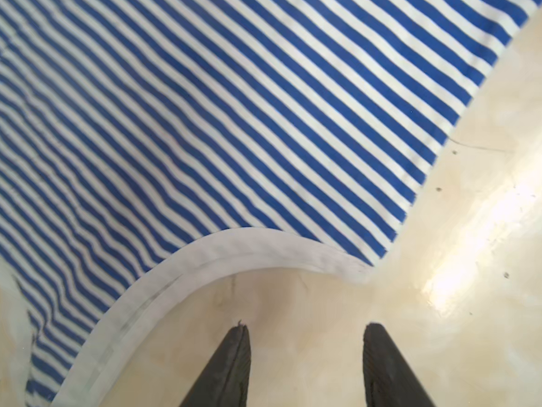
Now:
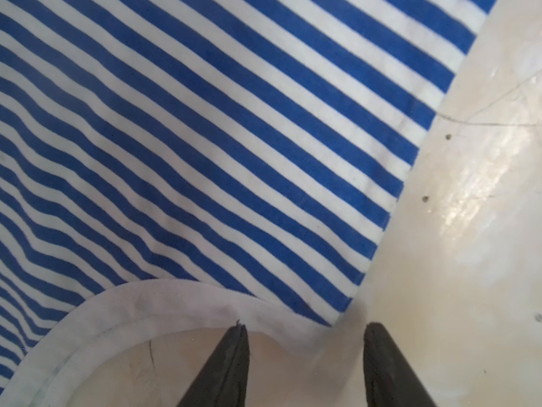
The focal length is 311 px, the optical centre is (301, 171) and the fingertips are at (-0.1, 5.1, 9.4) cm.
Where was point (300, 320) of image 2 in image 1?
[354, 261]
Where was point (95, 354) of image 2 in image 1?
[192, 282]
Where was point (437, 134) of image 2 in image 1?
[447, 151]
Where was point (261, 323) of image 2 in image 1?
[325, 263]
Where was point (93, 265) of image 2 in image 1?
[206, 215]
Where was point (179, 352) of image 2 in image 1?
[255, 287]
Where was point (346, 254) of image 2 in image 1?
[386, 218]
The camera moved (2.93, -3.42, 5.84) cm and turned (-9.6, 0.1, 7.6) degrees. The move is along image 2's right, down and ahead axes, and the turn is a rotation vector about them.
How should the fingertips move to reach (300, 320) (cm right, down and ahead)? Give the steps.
Match in image 1: (354, 261)
Lens distortion: small
With the camera's turn undone = (354, 261) rotated by (9.6, -0.1, -7.6) degrees = (359, 199)
Shift in y = 199 − 320 = -121 px
Pixels from centre = 199 − 171 = 28 px
Depth = (focal length × move down − pixels from centre × move ahead) / shift = (311 × (-3.42) − 28 × 5.84) / (-121) = (-1063.62 − 163.52) / (-121) = -1227.14 / (-121) = 10.1 cm
Right of the camera ≈ 0.0 cm
Down from the camera ≈ 4.5 cm
Offset = (right, down, depth) − fingertips = (0.0, 4.5, 10.1) − (-0.1, 5.1, 9.4) = (0.1, -0.6, 0.7) cm
Would closing now pinch that exact spot? maybe
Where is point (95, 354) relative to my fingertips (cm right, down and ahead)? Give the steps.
Match in image 1: (192, 282)
Lens distortion: small
With the camera's turn undone = (192, 282) rotated by (9.6, -0.1, -7.6) degrees = (208, 239)
Shift in y = 239 − 354 = -115 px
Pixels from centre = 239 − 171 = 68 px
Depth = (focal length × move down − pixels from centre × move ahead) / shift = (311 × (-3.42) − 68 × 5.84) / (-115) = (-1063.62 − 397.12) / (-115) = -1460.74 / (-115) = 12.7 cm
Right of the camera ≈ -8.4 cm
Down from the camera ≈ 7.0 cm
Offset = (right, down, depth) − fingertips = (-8.4, 7.0, 12.7) − (-0.1, 5.1, 9.4) = (-8.3, 1.9, 3.3) cm
Would closing now pinch that exact spot? no
